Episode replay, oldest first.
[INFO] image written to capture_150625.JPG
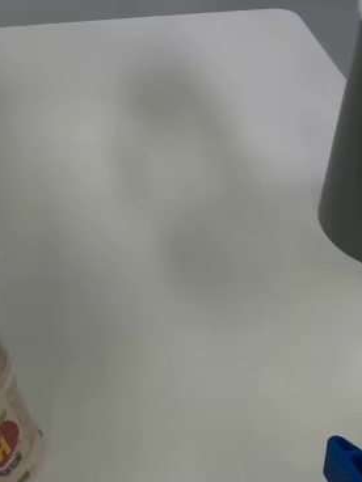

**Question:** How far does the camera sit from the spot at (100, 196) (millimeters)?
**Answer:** Around 633mm.

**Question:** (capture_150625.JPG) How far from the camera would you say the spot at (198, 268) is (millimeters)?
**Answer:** That's 562mm.

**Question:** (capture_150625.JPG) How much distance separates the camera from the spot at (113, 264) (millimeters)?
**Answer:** 557mm, roughly.

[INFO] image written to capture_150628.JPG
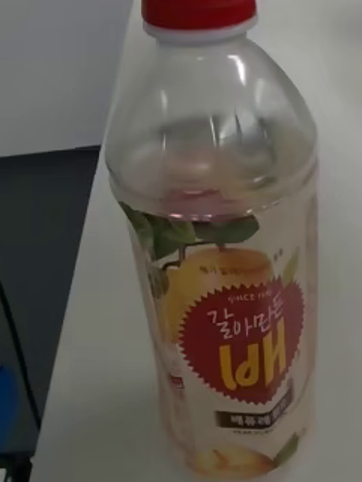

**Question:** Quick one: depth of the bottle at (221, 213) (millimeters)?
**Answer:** Depth: 166mm.

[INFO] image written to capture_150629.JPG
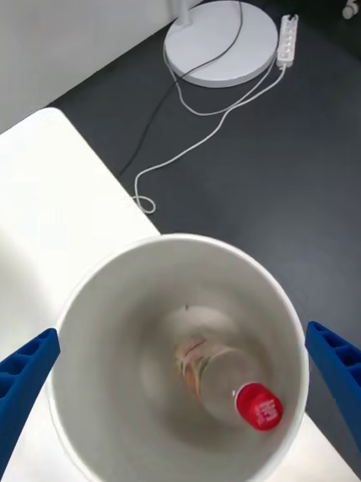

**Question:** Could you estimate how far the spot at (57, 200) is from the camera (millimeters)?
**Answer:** The camera is 604mm from the spot at (57, 200).

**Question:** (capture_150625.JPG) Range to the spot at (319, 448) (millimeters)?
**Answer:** The spot at (319, 448) sits about 423mm away.

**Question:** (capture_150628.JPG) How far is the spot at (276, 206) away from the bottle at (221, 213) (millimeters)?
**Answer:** The distance is about 17mm.

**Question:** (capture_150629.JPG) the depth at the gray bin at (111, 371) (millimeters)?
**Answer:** 377mm or so.

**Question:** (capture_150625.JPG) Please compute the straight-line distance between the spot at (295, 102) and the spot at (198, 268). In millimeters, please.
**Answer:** It comes to 362mm.

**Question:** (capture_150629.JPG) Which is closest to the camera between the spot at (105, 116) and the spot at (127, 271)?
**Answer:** the spot at (127, 271)

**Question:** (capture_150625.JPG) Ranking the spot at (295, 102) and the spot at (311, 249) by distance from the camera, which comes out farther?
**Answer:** The spot at (295, 102) sits farther back.

